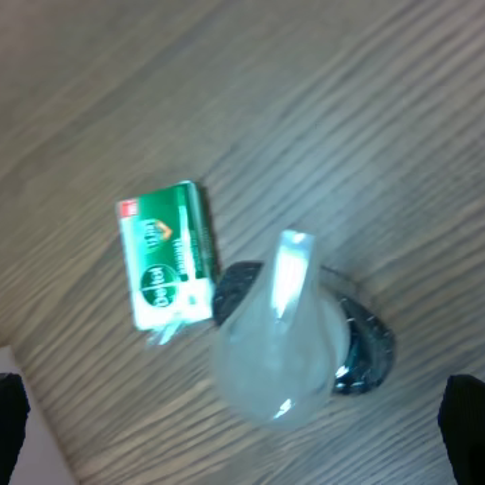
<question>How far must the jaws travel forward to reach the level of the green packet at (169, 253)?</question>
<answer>The green packet at (169, 253) is 17.9 cm ahead.</answer>
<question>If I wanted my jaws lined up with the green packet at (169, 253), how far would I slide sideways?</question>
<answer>About 3.8 cm left.</answer>
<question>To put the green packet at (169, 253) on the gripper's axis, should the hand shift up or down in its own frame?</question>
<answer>It's down in the gripper's frame.</answer>
